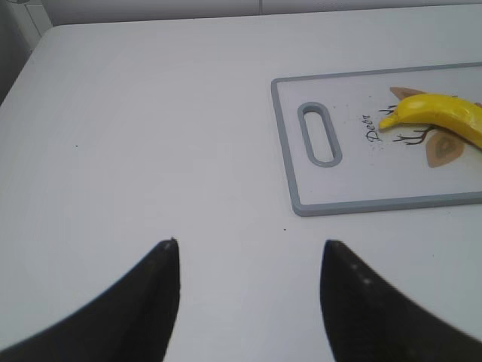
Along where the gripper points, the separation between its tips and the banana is 0.32 m.
